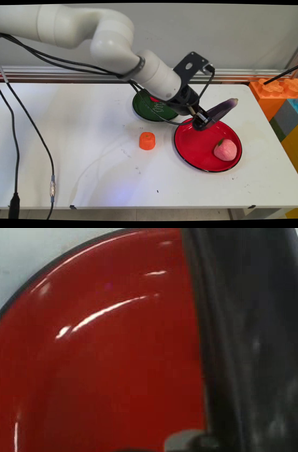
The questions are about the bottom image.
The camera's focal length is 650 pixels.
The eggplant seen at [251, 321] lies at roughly 6.6 inches from the camera.
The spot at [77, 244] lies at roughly 16.2 inches from the camera.
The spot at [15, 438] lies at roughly 13.9 inches from the camera.
